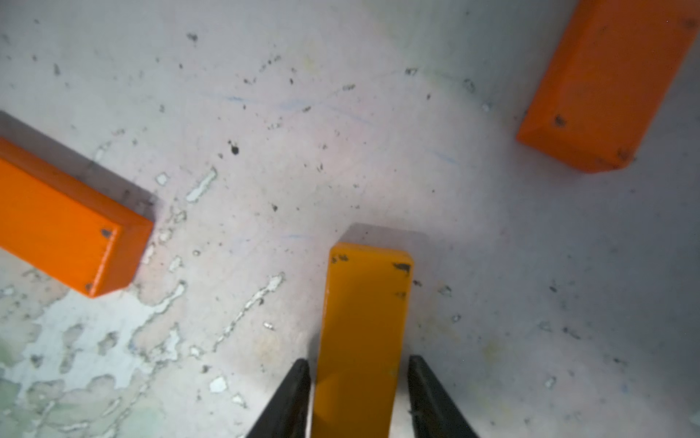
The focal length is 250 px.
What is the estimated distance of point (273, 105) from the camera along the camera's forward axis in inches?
3.66

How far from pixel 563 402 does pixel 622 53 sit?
0.113m

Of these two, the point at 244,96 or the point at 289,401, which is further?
the point at 244,96

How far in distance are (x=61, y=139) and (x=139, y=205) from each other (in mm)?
39

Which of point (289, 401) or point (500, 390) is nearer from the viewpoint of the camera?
point (289, 401)

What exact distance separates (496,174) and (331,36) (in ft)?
0.250

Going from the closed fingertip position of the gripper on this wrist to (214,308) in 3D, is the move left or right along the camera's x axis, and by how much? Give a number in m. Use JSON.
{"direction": "left", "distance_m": 0.058}

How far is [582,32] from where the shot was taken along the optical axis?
0.245 feet

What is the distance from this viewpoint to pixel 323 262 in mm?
97

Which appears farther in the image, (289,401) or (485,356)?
(485,356)

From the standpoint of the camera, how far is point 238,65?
0.303ft

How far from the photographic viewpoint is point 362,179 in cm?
9.3

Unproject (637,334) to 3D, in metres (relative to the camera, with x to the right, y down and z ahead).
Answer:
(0.105, 0.037, 0.091)

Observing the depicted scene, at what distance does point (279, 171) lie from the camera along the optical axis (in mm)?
95

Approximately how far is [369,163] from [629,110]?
0.259ft

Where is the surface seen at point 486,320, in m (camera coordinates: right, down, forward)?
(0.051, 0.033, 0.094)

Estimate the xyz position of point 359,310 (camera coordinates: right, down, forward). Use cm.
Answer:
(0.2, 2.5, 8.0)

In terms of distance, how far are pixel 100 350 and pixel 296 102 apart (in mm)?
130

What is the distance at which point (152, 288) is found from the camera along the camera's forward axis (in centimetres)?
10.3

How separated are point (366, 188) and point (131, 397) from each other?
13.3cm

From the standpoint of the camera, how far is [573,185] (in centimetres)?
8.8

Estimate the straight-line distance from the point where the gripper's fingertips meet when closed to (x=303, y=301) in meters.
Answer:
0.031

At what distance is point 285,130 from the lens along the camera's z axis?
9.3cm

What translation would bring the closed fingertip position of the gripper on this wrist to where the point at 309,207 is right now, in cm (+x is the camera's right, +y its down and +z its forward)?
(-1.8, -5.7, 0.0)

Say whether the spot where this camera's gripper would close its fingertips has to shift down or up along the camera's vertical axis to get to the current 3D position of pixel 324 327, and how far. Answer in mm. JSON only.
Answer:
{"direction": "up", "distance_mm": 19}
